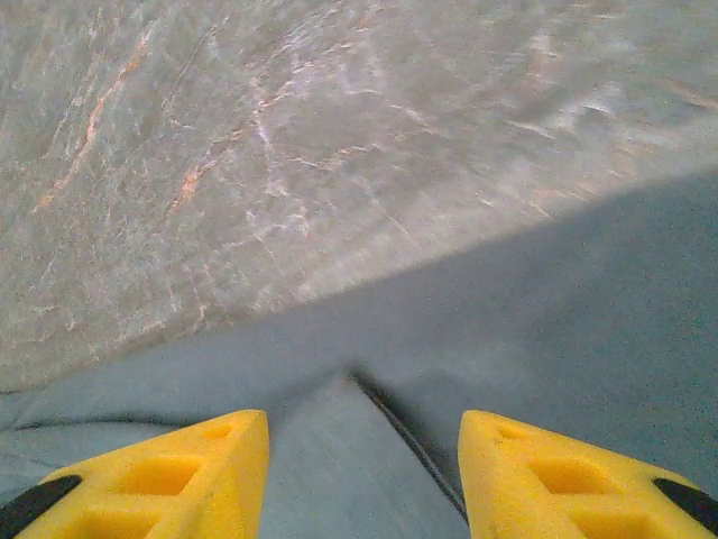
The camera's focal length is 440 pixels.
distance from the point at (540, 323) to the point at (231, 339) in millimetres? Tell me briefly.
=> About 155 mm apart.
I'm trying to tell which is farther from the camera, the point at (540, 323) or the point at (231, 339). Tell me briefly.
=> The point at (231, 339) is further away.
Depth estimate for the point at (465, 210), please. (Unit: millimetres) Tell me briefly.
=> Looks like 176 mm.
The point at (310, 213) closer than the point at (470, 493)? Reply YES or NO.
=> NO
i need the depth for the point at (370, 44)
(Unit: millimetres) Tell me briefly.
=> Looks like 196 mm.
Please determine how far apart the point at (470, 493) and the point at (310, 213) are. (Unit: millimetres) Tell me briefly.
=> My estimate is 153 mm.
